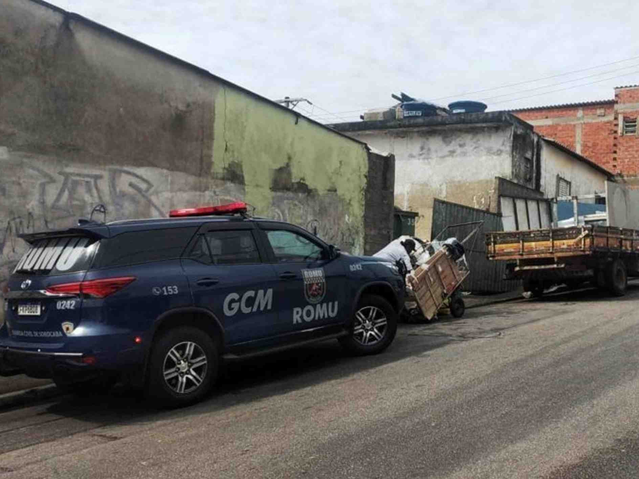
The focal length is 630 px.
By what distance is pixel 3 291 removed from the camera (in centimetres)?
788

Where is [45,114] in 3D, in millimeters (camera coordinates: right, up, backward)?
(-3642, 1660, -8351)

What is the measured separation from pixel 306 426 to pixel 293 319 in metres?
1.92

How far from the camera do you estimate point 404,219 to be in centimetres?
1724

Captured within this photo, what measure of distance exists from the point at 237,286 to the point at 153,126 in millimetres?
4495

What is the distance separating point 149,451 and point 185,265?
1.97 metres

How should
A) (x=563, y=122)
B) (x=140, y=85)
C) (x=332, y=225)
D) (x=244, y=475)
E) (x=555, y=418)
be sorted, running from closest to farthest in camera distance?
(x=244, y=475) → (x=555, y=418) → (x=140, y=85) → (x=332, y=225) → (x=563, y=122)

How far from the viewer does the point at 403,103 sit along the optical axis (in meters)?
27.3

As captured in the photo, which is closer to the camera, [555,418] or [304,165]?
[555,418]

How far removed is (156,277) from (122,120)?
439cm

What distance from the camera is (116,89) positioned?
368 inches

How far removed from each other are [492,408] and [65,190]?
625 cm

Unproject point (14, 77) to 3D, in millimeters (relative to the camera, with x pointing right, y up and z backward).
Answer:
(-3883, 2063, -7995)

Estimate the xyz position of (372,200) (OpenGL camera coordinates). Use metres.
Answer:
(1.31, 0.96, -15.63)

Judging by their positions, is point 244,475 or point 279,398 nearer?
point 244,475

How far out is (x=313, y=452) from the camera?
4.59m

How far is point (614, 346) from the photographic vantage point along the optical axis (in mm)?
8110

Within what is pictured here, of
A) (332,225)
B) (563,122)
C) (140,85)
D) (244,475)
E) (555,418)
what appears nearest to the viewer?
(244,475)

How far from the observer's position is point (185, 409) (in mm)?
5976

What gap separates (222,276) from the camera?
6.41m

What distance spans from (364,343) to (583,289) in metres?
12.4

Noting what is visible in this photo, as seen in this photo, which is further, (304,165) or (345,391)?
(304,165)

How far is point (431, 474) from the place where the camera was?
13.5 feet
